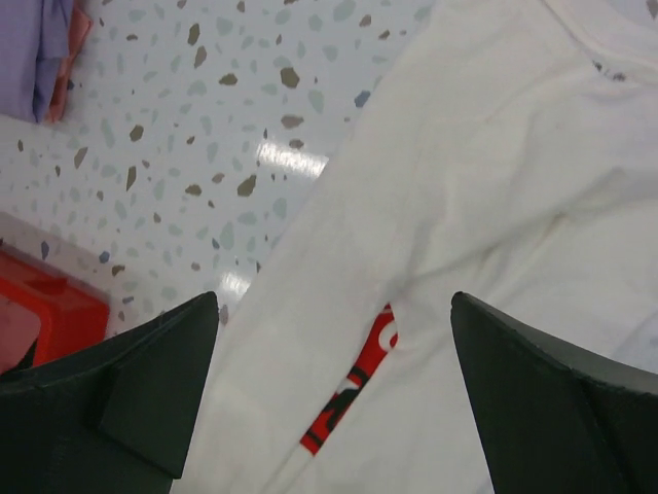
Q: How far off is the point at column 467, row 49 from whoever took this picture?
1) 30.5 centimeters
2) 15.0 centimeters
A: 1)
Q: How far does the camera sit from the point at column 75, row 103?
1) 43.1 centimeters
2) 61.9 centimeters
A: 1)
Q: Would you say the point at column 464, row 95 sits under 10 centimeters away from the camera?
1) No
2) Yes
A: 1)
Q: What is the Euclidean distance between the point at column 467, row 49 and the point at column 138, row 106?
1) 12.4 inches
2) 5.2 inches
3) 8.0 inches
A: 1)
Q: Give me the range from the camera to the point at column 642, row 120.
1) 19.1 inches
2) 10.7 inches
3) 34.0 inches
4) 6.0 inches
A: 2)
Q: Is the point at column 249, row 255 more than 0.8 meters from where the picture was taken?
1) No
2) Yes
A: 1)
